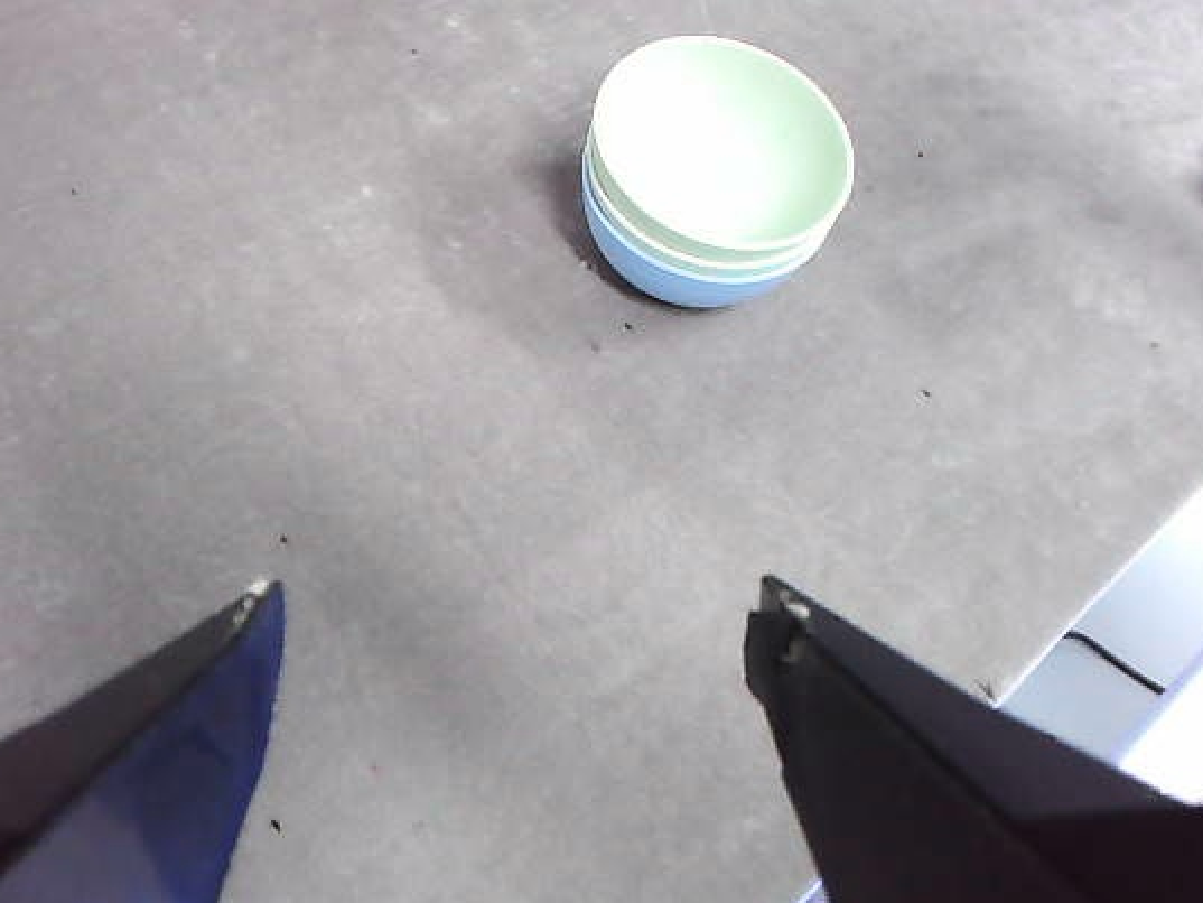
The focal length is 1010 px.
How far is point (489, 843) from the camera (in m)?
0.412
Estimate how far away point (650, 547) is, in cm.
49.1
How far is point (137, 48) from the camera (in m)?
0.622
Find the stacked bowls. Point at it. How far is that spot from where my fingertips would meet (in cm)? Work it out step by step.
Where the fingertips would meet: at (526, 653), depth ≈ 12.3 cm
Stacked bowls: at (717, 171), depth ≈ 60.0 cm
Ahead = object depth - fingertip depth = 60.0 - 12.3 = 47.7 cm
Right of the fingertips ≈ 11.6 cm
Down from the fingertips ≈ -17.0 cm
Distance = √(ahead² + right² + down²) = √(47.7² + 11.6² + (-17.0)²) = 52.0 cm
